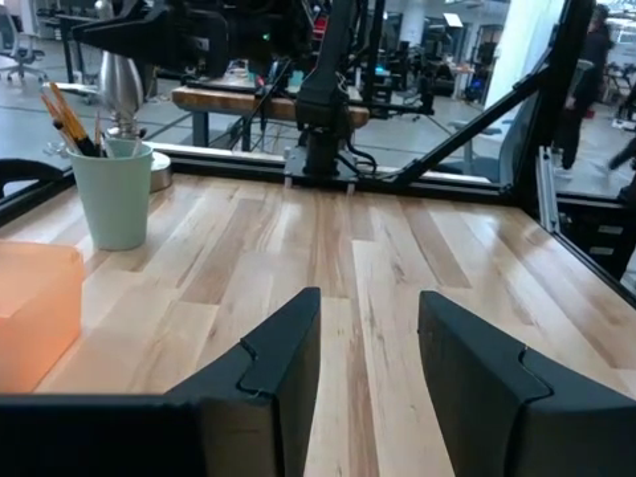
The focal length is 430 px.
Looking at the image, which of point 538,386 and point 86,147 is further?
point 86,147

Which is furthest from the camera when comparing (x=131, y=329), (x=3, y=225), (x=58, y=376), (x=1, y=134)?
(x=1, y=134)

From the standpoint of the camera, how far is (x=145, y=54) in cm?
40.9

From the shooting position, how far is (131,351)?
13.48 inches

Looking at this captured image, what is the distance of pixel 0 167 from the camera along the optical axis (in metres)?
0.58

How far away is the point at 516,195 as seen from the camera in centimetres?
76.8

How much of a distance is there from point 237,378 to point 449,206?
72.2cm

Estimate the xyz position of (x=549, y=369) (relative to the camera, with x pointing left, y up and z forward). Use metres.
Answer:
(-0.036, -0.020, 0.065)

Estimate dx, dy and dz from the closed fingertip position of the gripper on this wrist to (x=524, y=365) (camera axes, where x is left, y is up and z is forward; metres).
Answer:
(-0.018, 0.000, -0.042)

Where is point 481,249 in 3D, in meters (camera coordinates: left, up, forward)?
(-0.227, -0.016, 0.584)

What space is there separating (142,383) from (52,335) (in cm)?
7.3

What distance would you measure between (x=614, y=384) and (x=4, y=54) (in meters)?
6.12

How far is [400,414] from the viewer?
0.31m

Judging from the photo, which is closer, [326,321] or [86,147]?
[326,321]

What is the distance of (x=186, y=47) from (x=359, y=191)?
422mm

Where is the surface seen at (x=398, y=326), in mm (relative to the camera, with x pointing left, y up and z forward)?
(-76, -83, 403)

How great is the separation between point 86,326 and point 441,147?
1.960ft

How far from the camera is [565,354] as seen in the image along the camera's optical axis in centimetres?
38.5

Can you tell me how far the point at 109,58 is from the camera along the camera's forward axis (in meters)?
0.59

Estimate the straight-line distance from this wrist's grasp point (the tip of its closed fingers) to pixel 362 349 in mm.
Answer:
271

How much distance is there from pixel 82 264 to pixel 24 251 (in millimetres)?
50

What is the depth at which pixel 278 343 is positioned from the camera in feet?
0.25

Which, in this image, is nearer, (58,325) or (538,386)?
(538,386)

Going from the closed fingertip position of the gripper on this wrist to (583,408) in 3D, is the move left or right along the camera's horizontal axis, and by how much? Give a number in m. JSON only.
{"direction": "right", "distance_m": 0.018}

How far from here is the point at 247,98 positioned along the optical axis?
191.1 centimetres

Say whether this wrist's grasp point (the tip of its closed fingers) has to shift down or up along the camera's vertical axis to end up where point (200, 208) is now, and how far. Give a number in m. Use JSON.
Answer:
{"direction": "up", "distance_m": 0.064}

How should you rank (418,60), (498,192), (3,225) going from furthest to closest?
1. (418,60)
2. (498,192)
3. (3,225)
